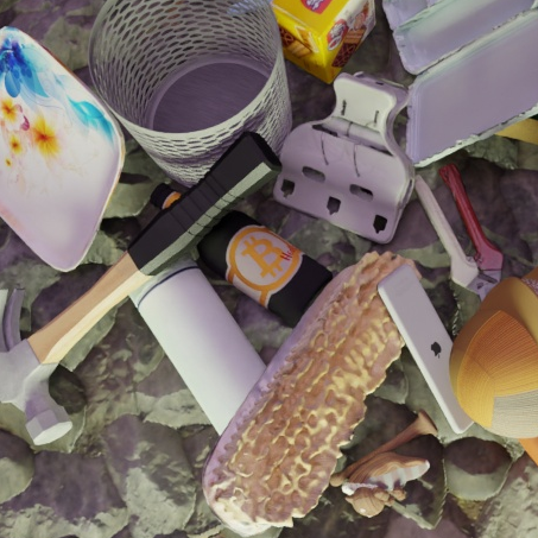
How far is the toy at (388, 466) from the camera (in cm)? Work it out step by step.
Opposite edges: (347, 499), (436, 433)
True size across the view ≈ 9.4 cm
Size in the image = √((436 − 347)² + (499 − 433)²) = 111 px
Focal length ≈ 1090 px
Distance = focal length × true size / size in the image = 1090 × 9.4 / 111 = 92.3 cm
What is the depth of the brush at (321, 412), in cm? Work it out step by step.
Opposite edges: (412, 264), (229, 530)
True size across the view ≈ 26.4 cm
Size in the image = √((412 − 229)² + (530 − 264)²) = 323 px
Distance = focal length × true size / size in the image = 1090 × 26.4 / 323 = 89.1 cm
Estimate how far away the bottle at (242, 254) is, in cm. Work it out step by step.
Opposite edges: (151, 194), (316, 298)
True size across the view ≈ 17.5 cm
Size in the image = √((316 − 151)² + (298 − 194)²) = 195 px
Distance = focal length × true size / size in the image = 1090 × 17.5 / 195 = 97.8 cm
